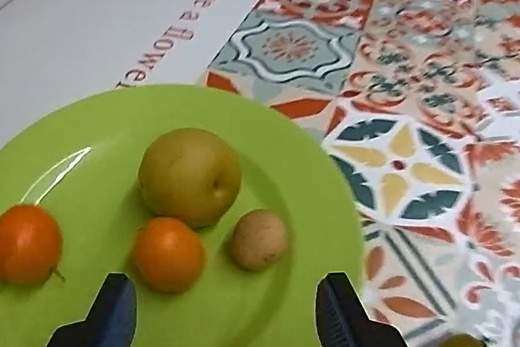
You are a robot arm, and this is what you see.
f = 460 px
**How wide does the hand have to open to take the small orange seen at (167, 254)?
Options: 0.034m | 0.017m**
0.034m

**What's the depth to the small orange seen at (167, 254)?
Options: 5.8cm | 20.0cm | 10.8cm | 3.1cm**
20.0cm

